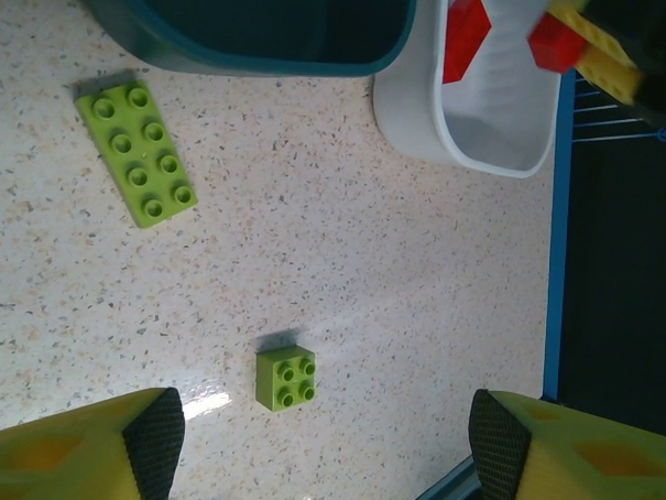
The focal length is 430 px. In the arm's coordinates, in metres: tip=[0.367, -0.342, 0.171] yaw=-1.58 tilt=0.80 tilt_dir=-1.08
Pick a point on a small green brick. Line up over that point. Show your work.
Small green brick: pixel (120, 116)
Where the gripper would land: (115, 295)
Error right in the image ≈ 0.003 m
Error up in the image ≈ 0.084 m
Image right, in the arm's axes = (cos(yaw), sin(yaw)) = (cos(-1.58), sin(-1.58)) = (-0.009, -1.000)
Image up, in the arm's axes = (-sin(yaw), cos(yaw)) = (1.000, -0.009)
Move = error right * image right + error up * image up = 0.003 * (-0.009, -1.000) + 0.084 * (1.000, -0.009) = (0.084, -0.004) m
New position = tip + move = (0.367, -0.342) + (0.084, -0.004) = (0.451, -0.346) m
Distance to move = sqrt(0.084^2 + (-0.004)^2) = 0.084 m
Lined up before the move (within 0.02 m)? 0.084 >= 0.02, so no
